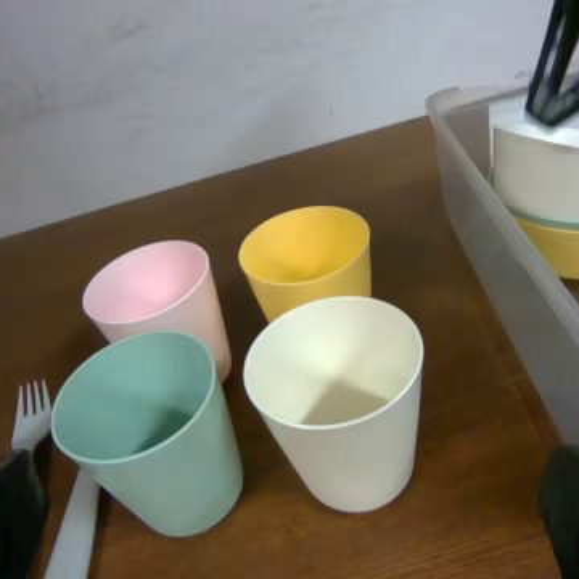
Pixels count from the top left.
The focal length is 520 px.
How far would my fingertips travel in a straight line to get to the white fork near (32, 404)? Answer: Looks like 33.3 cm.
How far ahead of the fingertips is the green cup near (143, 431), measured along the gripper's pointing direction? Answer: That'd be 15.5 cm.
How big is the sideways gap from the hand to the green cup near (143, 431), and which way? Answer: Should be 8.6 cm to the left.
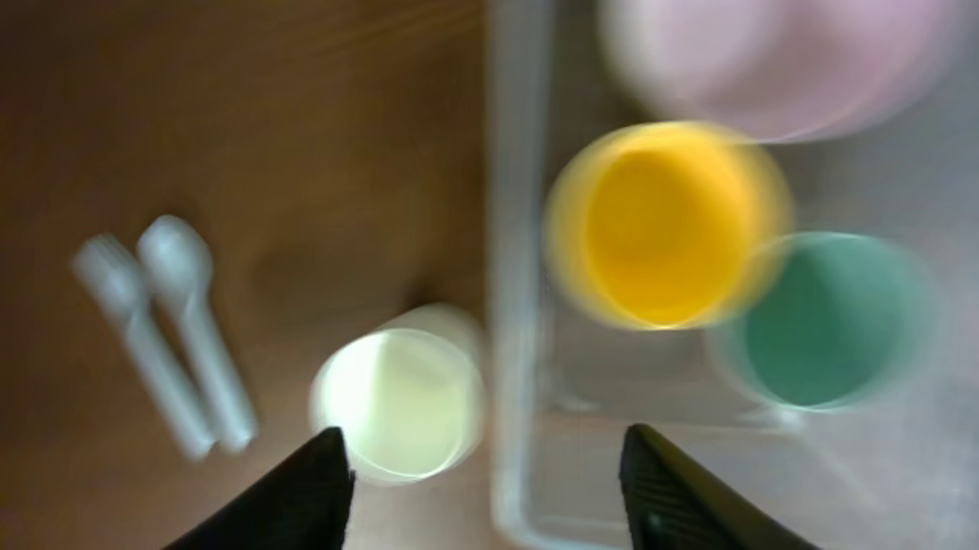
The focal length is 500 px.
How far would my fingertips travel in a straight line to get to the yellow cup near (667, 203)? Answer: Looks like 13.7 cm.
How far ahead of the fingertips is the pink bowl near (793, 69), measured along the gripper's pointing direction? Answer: That'd be 17.2 cm.
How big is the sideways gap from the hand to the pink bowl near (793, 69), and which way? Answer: Should be 13.7 cm to the right.
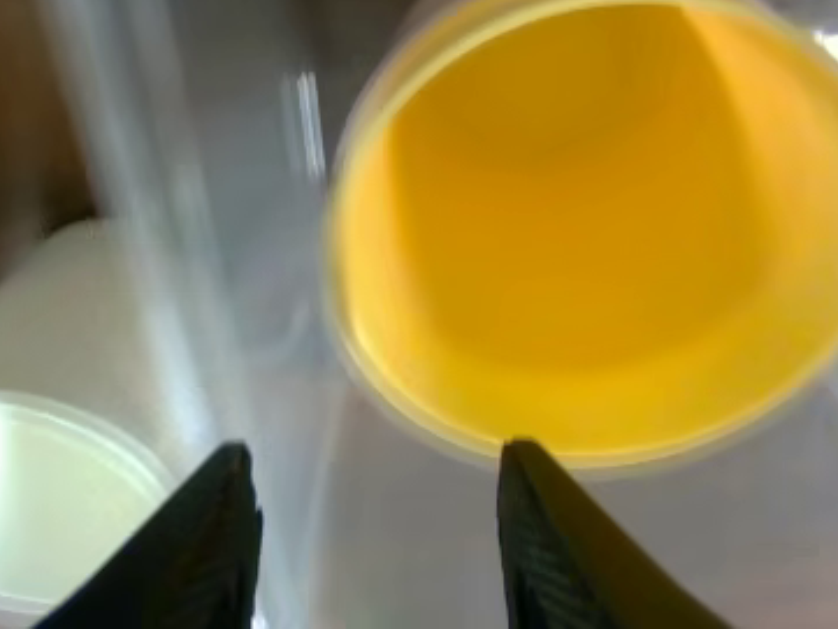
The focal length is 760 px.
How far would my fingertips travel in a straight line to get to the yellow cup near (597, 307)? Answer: Looks like 5.0 cm.
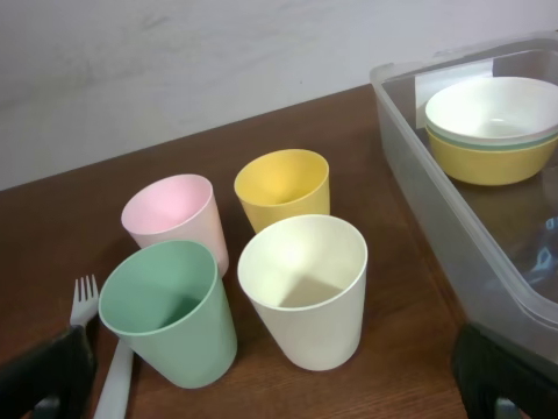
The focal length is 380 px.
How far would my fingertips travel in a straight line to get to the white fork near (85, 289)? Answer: Looks like 33.8 cm.
